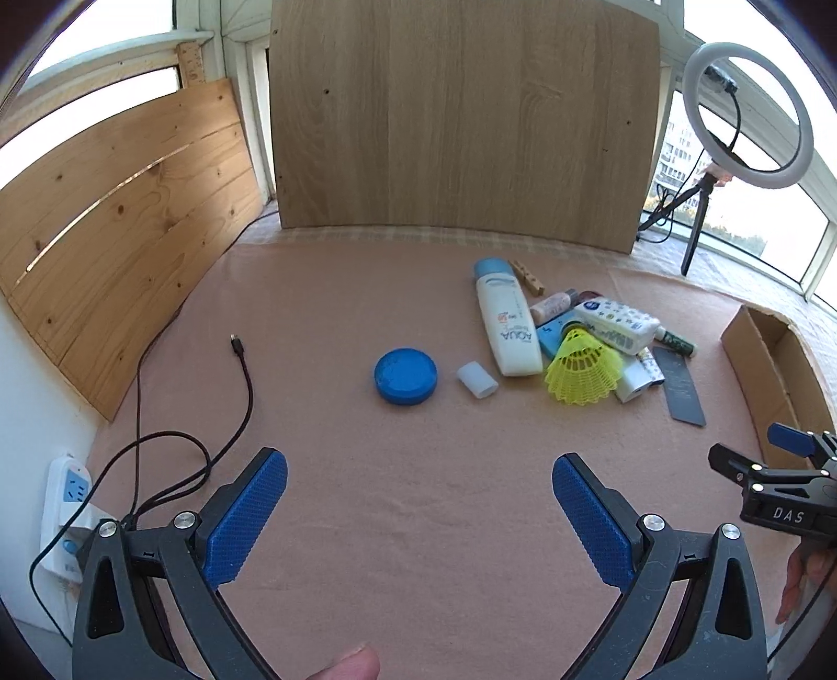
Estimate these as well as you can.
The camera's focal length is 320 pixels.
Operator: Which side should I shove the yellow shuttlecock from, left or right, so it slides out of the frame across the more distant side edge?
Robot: right
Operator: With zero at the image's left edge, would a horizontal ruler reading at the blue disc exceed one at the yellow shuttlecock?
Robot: no
